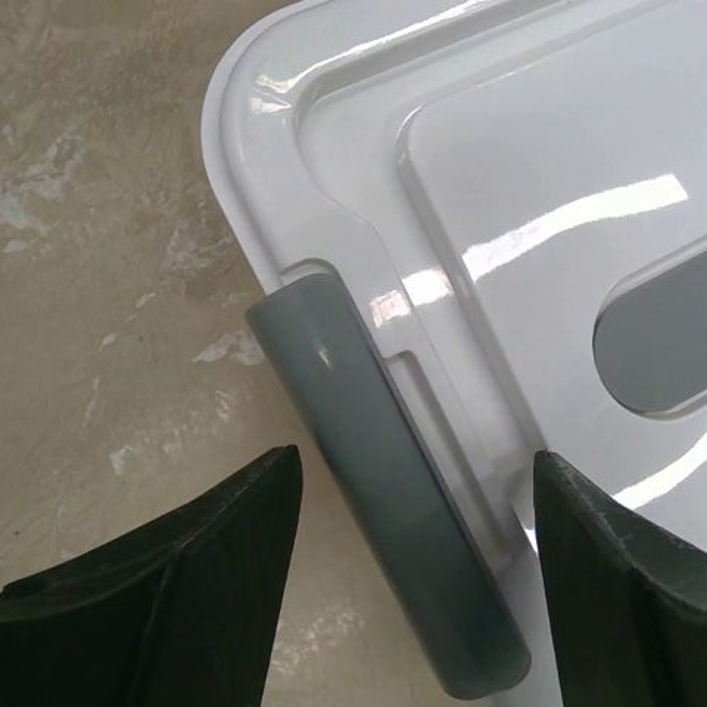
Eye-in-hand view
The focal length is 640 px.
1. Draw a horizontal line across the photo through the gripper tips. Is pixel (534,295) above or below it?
above
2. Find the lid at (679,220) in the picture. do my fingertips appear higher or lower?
lower
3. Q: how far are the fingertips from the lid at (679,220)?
3 in
